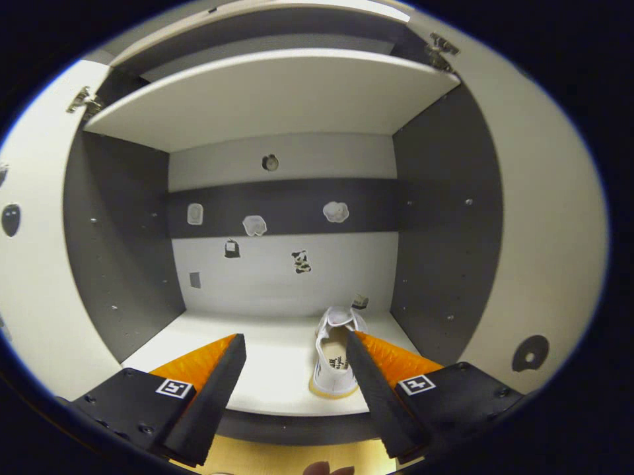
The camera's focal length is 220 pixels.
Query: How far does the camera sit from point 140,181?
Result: 28.1 centimetres
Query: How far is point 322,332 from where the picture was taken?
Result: 27.9 centimetres
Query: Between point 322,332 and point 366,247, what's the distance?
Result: 22.0 centimetres
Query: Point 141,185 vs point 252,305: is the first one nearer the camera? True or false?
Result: True
